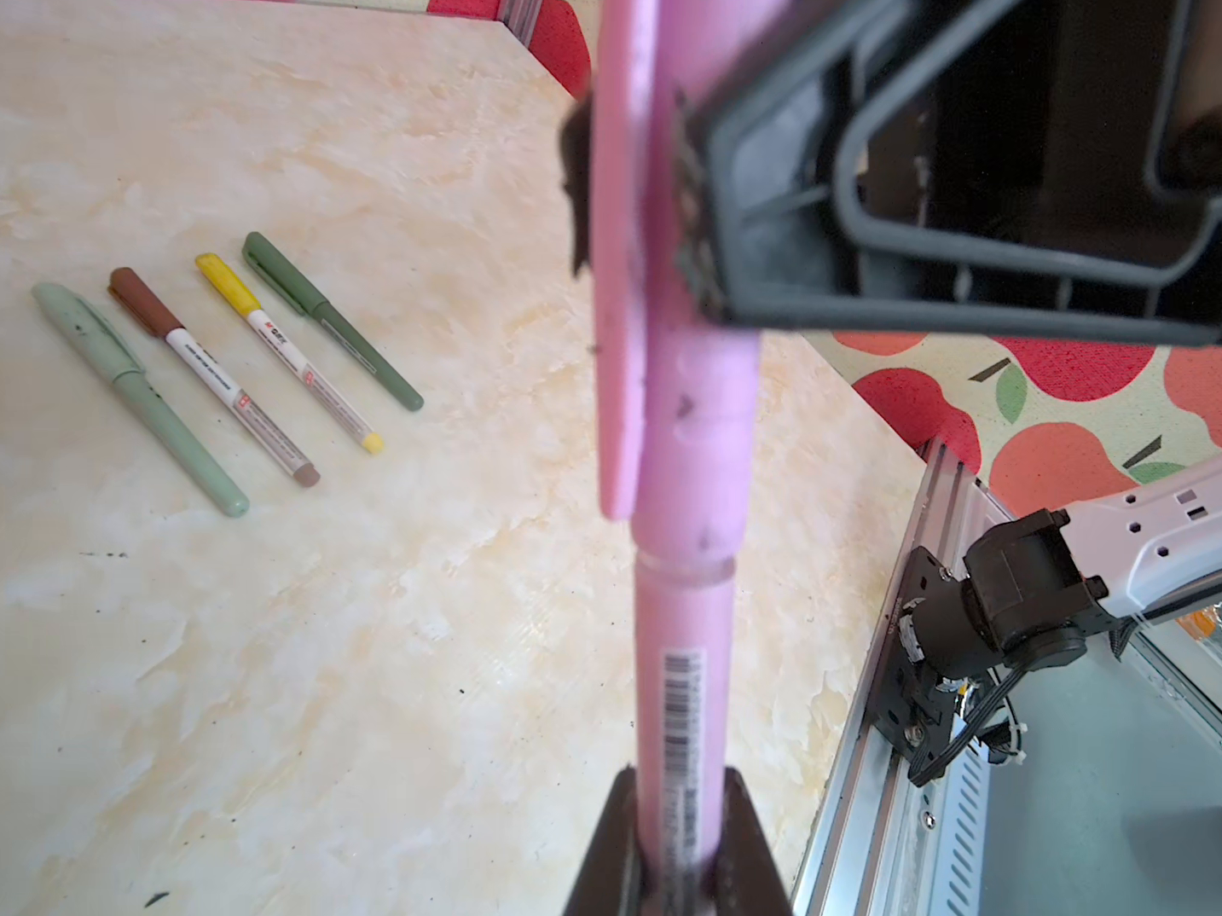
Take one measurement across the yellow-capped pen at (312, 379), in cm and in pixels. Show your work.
Actual size ≈ 14.3 cm
Edges: (202, 255), (377, 452)
Size in pixels = √((377 - 202)² + (452 - 255)²) = 264 px
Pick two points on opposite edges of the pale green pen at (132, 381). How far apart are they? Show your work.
Actual size ≈ 13.8 cm
Edges: (43, 282), (248, 508)
Size in pixels = √((248 - 43)² + (508 - 282)²) = 305 px
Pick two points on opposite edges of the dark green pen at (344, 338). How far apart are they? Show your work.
Actual size ≈ 13.6 cm
Edges: (245, 239), (416, 410)
Size in pixels = √((416 - 245)² + (410 - 239)²) = 242 px
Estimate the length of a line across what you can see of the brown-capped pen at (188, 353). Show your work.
Actual size ≈ 14.2 cm
Edges: (113, 272), (310, 485)
Size in pixels = √((310 - 113)² + (485 - 272)²) = 290 px
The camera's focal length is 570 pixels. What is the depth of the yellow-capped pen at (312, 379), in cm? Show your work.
Distance = focal length · actual size / size in pixels = 570 · 14.3 / 264 = 30.9 cm
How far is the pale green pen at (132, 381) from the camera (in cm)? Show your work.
Distance = focal length · actual size / size in pixels = 570 · 13.8 / 305 = 25.8 cm
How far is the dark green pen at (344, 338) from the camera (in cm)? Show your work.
Distance = focal length · actual size / size in pixels = 570 · 13.6 / 242 = 32.0 cm
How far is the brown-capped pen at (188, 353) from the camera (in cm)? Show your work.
Distance = focal length · actual size / size in pixels = 570 · 14.2 / 290 = 27.9 cm
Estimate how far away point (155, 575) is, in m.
0.245
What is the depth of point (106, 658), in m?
0.224
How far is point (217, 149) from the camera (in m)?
0.375
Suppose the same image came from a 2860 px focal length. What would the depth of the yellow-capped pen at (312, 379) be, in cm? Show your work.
Distance = focal length · actual size / size in pixels = 2860 · 14.3 / 264 = 154.9 cm
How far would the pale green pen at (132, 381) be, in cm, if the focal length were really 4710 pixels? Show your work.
Distance = focal length · actual size / size in pixels = 4710 · 13.8 / 305 = 213.1 cm
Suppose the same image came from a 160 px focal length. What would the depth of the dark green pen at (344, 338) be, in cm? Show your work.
Distance = focal length · actual size / size in pixels = 160 · 13.6 / 242 = 9.0 cm
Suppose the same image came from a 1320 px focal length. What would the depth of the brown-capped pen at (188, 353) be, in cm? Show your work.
Distance = focal length · actual size / size in pixels = 1320 · 14.2 / 290 = 64.6 cm
